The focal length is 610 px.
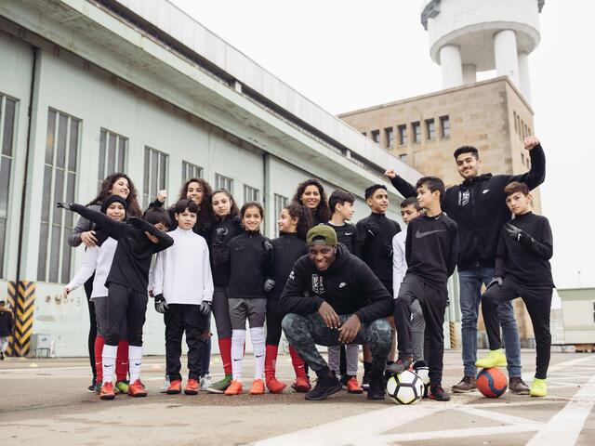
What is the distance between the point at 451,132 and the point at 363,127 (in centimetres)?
776

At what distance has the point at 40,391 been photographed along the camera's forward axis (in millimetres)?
5531

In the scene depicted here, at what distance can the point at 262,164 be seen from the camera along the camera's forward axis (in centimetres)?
2556

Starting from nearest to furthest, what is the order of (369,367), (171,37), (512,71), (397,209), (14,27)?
1. (369,367)
2. (14,27)
3. (171,37)
4. (397,209)
5. (512,71)

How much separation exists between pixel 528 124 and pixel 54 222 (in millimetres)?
45906

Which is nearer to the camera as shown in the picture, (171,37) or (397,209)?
(171,37)

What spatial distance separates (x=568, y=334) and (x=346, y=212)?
1105 inches

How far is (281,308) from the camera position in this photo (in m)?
4.91

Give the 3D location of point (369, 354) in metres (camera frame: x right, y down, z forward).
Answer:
(0.67, 1.23, 5.65)

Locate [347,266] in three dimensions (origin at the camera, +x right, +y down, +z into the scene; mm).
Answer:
(395, 344, 4824)

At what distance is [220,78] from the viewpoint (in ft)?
75.6

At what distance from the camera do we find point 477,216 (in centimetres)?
569

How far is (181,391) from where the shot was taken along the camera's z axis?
5.47 meters

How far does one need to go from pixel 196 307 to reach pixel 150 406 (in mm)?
1368

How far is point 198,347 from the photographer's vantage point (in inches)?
216

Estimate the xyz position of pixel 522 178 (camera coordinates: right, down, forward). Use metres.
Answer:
(2.08, -0.41, 5.61)

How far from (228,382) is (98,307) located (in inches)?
52.9

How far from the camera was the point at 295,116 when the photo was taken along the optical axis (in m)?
27.4

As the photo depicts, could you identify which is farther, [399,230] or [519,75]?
[519,75]

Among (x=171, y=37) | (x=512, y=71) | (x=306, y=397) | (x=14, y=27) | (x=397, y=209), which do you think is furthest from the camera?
(x=512, y=71)

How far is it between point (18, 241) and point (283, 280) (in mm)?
12036

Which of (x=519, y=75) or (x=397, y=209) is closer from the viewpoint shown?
(x=397, y=209)

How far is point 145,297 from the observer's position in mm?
5312
